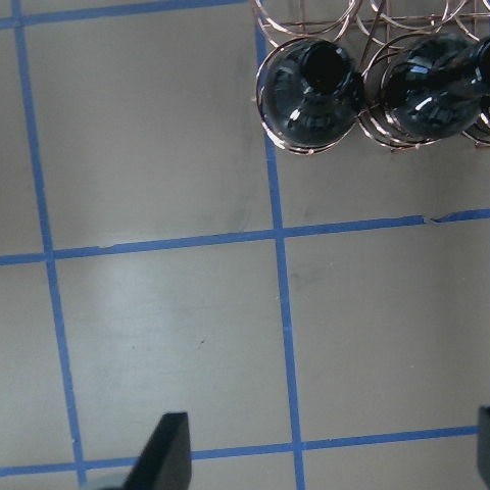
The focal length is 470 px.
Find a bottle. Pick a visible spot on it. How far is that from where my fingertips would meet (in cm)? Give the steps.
Where the fingertips would meet: at (331, 419), depth ≈ 16.0 cm
Bottle: at (316, 109), depth ≈ 30.5 cm
Forward = object depth - fingertip depth = 30.5 - 16.0 = 14.5 cm
Right of the fingertips ≈ 0.1 cm
Down from the fingertips ≈ -14.6 cm
Distance = sqrt(forward^2 + right^2 + down^2) = sqrt(14.5^2 + 0.1^2 + (-14.6)^2) = 20.6 cm
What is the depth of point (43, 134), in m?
0.484
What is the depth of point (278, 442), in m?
0.527
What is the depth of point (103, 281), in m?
0.503
